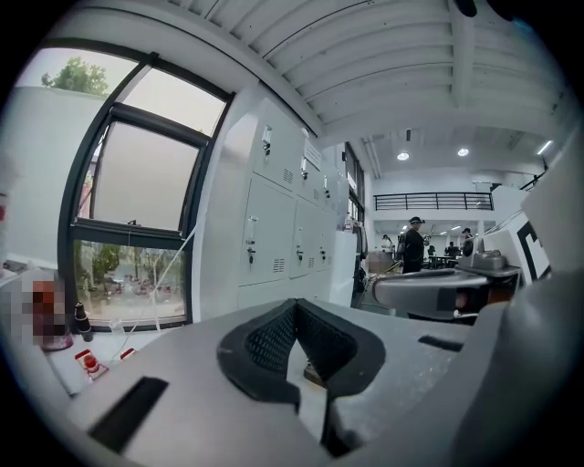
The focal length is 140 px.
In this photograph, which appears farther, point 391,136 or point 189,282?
point 391,136

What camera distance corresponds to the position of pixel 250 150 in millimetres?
500

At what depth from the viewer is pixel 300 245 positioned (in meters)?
0.77

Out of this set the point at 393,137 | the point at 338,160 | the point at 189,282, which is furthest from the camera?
the point at 393,137

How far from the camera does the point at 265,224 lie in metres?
0.58

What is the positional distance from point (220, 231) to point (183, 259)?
2.145 feet

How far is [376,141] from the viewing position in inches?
165.12

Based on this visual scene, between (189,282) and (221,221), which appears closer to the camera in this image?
(221,221)

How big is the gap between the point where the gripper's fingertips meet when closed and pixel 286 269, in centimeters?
59.1

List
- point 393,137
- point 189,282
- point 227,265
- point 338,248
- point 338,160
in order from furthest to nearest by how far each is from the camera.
point 393,137 → point 338,160 → point 338,248 → point 189,282 → point 227,265

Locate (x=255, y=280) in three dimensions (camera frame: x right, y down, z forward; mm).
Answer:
(-152, 199, 537)

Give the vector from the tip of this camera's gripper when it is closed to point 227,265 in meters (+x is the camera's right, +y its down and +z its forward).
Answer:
(-0.260, 0.077, 0.384)

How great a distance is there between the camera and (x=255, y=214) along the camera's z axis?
1.756ft

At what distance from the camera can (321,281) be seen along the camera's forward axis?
0.99m

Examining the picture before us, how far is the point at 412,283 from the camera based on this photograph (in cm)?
9.0

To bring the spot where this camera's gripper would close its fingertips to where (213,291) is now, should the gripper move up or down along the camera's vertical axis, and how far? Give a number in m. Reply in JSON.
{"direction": "down", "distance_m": 0.230}

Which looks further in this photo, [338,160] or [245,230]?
[338,160]

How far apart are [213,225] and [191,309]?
2.578 feet

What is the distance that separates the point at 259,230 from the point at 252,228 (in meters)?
0.04

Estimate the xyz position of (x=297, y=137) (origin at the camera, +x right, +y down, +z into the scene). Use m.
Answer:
(0.024, -0.567, 0.728)

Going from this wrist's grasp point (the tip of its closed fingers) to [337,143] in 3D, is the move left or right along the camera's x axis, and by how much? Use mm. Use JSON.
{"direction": "right", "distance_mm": 643}

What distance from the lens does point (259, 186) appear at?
0.54 meters

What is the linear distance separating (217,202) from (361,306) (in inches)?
88.37

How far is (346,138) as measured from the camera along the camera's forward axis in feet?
5.37

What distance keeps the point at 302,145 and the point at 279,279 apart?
2.584ft

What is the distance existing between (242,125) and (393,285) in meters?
0.91

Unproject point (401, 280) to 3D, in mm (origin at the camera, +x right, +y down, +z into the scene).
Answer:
(97, 43, 101)
